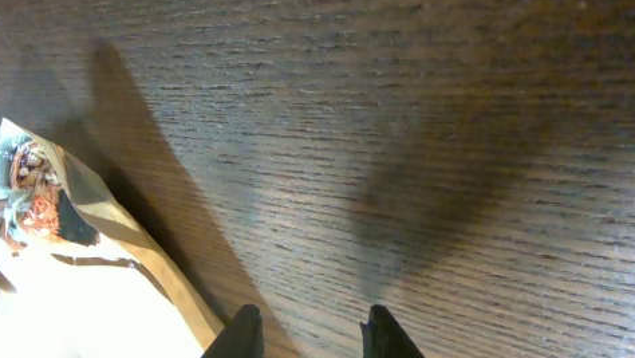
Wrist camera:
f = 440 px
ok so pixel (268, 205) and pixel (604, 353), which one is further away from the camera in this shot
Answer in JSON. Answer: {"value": "pixel (268, 205)"}
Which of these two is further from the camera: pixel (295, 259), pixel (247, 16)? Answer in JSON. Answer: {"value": "pixel (295, 259)"}
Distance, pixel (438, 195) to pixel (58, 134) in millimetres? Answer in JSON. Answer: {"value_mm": 125}
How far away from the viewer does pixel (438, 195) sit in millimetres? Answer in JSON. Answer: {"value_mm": 78}
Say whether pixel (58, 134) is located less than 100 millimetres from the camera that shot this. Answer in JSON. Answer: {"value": false}
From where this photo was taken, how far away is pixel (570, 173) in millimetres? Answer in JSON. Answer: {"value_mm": 64}
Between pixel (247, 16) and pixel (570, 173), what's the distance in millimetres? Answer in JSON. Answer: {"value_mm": 59}
